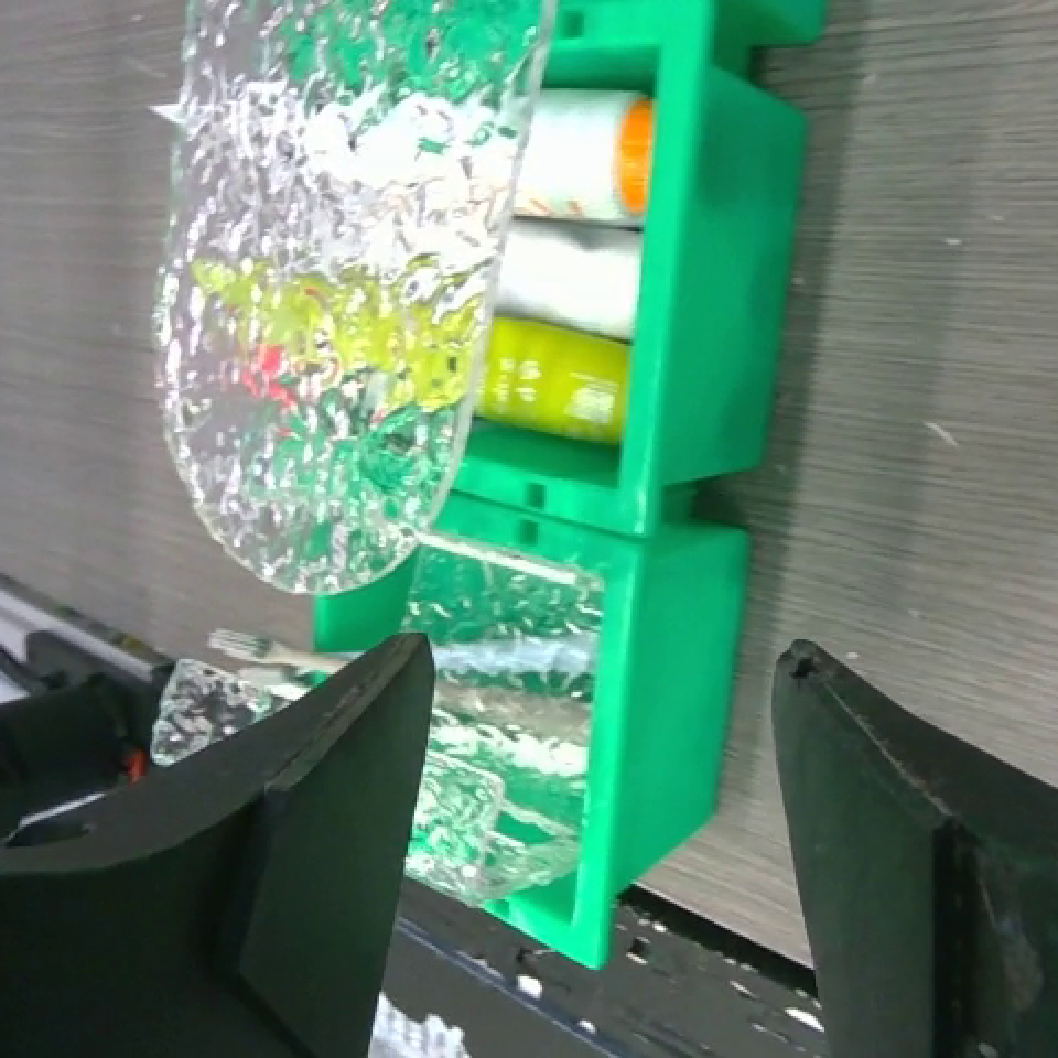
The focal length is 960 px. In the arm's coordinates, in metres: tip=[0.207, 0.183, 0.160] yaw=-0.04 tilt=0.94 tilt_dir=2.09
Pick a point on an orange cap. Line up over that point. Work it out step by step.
Orange cap: at (635, 131)
Spot straight below the gripper: (912, 555)
Gap right in the picture ~ -0.047 m
Gap up in the picture ~ 0.106 m
Picture right, in the arm's axes = (cos(yaw), sin(yaw)) = (cos(-0.04), sin(-0.04)) = (0.999, -0.040)
Picture up, in the arm's axes = (-sin(yaw), cos(yaw)) = (0.040, 0.999)
Move = gap right * picture right + gap up * picture up = -0.047 * (0.999, -0.040) + 0.106 * (0.040, 0.999) = (-0.043, 0.108) m
Target = tip + move = (0.207, 0.183) + (-0.043, 0.108) = (0.164, 0.291) m
Distance to move = sqrt((-0.043)**2 + 0.108**2) = 0.116 m
Lined up already (within 0.02 m)? 0.116 >= 0.02, so no
